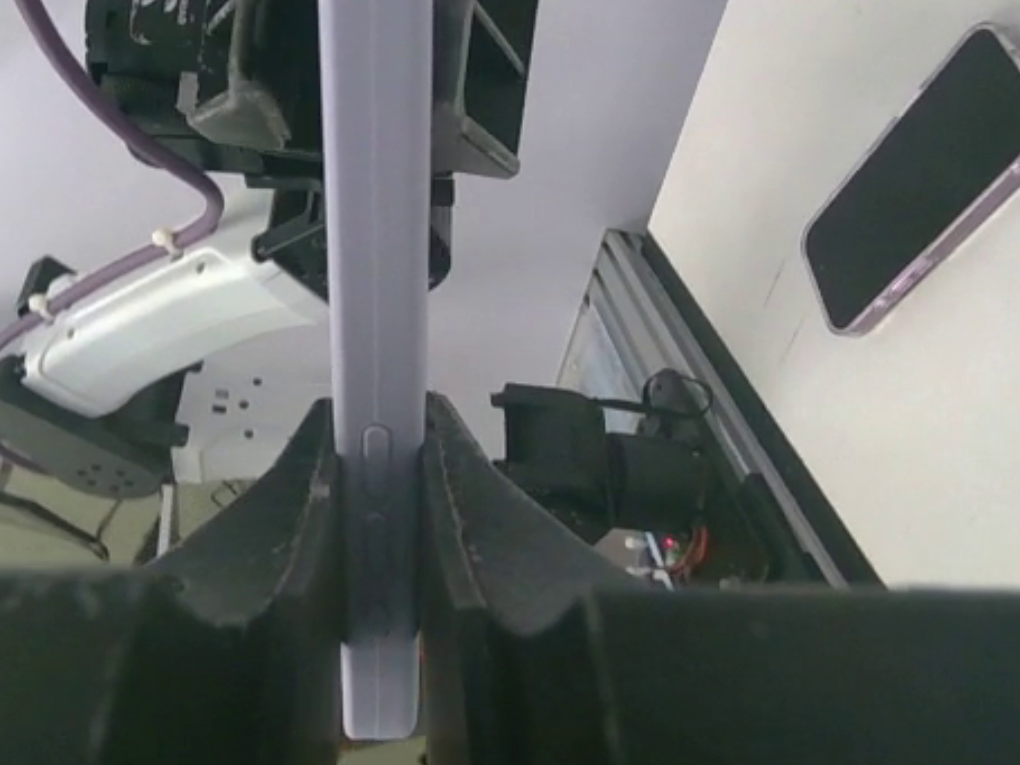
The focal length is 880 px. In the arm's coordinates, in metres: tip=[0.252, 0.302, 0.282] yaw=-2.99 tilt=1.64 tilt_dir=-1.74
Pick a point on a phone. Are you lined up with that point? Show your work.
Phone: at (989, 117)
Going straight down, the gripper lands: right of the picture
Offset right in the picture ≈ 0.021 m (as if seen from straight overhead; perspective puts the point's pixel left of the landing spot)
Offset up in the picture ≈ 0.235 m
Picture right, in the arm's axes = (cos(yaw), sin(yaw)) = (cos(-2.99), sin(-2.99)) = (-0.989, -0.151)
Picture up, in the arm's axes = (-sin(yaw), cos(yaw)) = (0.151, -0.989)
Move = offset right · picture right + offset up · picture up = 0.021 · (-0.989, -0.151) + 0.235 · (0.151, -0.989) = (0.015, -0.236) m
Goal = tip + move = (0.252, 0.302) + (0.015, -0.236) = (0.267, 0.066) m
Length of the move = √(0.015² + (-0.236)²) = 0.236 m
Lined up (within 0.02 m)? 0.236 ≥ 0.02, so no
